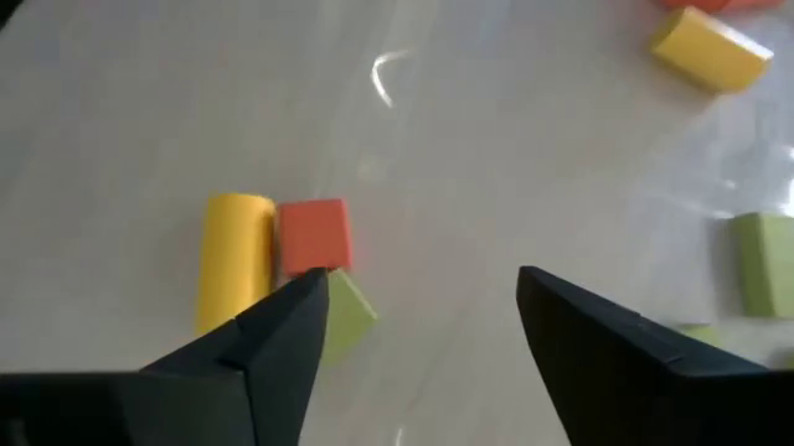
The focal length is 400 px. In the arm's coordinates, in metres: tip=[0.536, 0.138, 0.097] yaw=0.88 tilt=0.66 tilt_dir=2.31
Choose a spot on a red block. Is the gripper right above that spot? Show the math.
Red block: pixel (313, 234)
Going straight down, the gripper lands at: (396, 310)
Error right in the image ≈ -0.038 m
Error up in the image ≈ 0.027 m
Image right, in the arm's axes = (cos(yaw), sin(yaw)) = (cos(0.88), sin(0.88)) = (0.637, 0.771)
Image up, in the arm's axes = (-sin(yaw), cos(yaw)) = (-0.771, 0.637)
Move = error right · image right + error up · image up = -0.038 · (0.637, 0.771) + 0.027 · (-0.771, 0.637) = (-0.045, -0.012) m
Target = tip + move = (0.536, 0.138) + (-0.045, -0.012) = (0.491, 0.126) m
Length of the move = √((-0.045)² + (-0.012)²) = 0.047 m
Lined up (within 0.02 m)? 0.047 ≥ 0.02, so no
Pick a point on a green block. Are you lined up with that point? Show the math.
Green block: pixel (349, 310)
Going straight down, the gripper lands at: (396, 310)
Error right in the image ≈ -0.022 m
Error up in the image ≈ -0.003 m
Image right, in the arm's axes = (cos(yaw), sin(yaw)) = (cos(0.88), sin(0.88)) = (0.637, 0.771)
Image up, in the arm's axes = (-sin(yaw), cos(yaw)) = (-0.771, 0.637)
Move = error right · image right + error up · image up = -0.022 · (0.637, 0.771) + (-0.003) · (-0.771, 0.637) = (-0.012, -0.019) m
Target = tip + move = (0.536, 0.138) + (-0.012, -0.019) = (0.524, 0.119) m
Length of the move = √((-0.012)² + (-0.019)²) = 0.022 m
Lined up (within 0.02 m)? 0.022 ≥ 0.02, so no
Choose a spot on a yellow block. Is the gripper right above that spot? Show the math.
Yellow block: pixel (236, 263)
Going straight down, the gripper lands at: (396, 310)
Error right in the image ≈ -0.068 m
Error up in the image ≈ 0.015 m
Image right, in the arm's axes = (cos(yaw), sin(yaw)) = (cos(0.88), sin(0.88)) = (0.637, 0.771)
Image up, in the arm's axes = (-sin(yaw), cos(yaw)) = (-0.771, 0.637)
Move = error right · image right + error up · image up = -0.068 · (0.637, 0.771) + 0.015 · (-0.771, 0.637) = (-0.055, -0.043) m
Target = tip + move = (0.536, 0.138) + (-0.055, -0.043) = (0.481, 0.095) m
Length of the move = √((-0.055)² + (-0.043)²) = 0.070 m
Lined up (within 0.02 m)? 0.070 ≥ 0.02, so no
